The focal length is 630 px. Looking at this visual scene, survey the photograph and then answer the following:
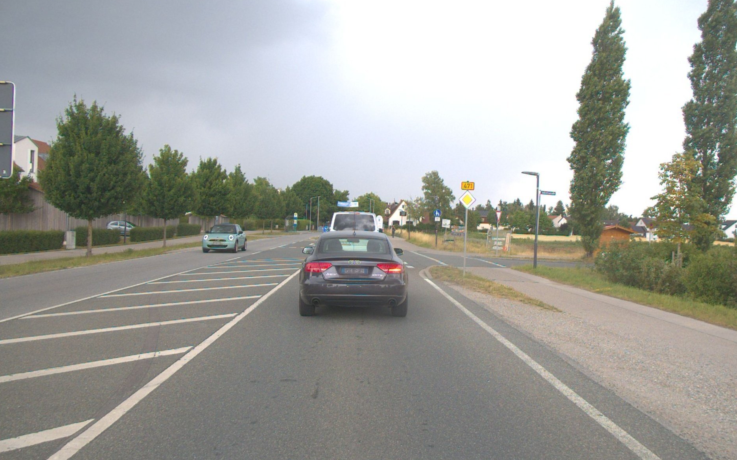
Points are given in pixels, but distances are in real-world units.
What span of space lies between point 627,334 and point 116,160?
2810 centimetres

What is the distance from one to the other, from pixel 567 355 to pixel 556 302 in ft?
24.4

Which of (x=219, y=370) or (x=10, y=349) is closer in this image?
(x=219, y=370)

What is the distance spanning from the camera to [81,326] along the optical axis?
30.7ft

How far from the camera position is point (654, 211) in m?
25.6

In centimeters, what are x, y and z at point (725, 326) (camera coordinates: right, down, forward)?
(689, 178, 1222)

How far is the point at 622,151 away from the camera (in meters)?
39.3

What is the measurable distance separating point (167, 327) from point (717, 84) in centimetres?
4051

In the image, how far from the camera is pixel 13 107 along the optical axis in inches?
776

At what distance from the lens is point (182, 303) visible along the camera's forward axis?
479 inches

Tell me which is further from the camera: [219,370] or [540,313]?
[540,313]

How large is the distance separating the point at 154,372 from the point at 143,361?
0.71 metres

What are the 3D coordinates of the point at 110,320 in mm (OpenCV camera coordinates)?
(-4013, 1349, 9938)

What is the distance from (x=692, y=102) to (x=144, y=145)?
1324 inches

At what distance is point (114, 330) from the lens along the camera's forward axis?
29.8 ft

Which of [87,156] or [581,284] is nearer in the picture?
[581,284]

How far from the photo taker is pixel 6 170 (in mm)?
19801

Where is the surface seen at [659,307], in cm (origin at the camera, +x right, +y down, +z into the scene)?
(694, 177, 1509)

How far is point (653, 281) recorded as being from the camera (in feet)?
75.4

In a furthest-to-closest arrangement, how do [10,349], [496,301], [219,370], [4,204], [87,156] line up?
[4,204]
[87,156]
[496,301]
[10,349]
[219,370]

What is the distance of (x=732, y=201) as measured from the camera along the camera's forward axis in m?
40.0

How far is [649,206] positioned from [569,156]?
15654 mm

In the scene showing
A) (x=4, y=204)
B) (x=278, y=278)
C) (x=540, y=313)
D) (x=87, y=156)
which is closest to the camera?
(x=540, y=313)
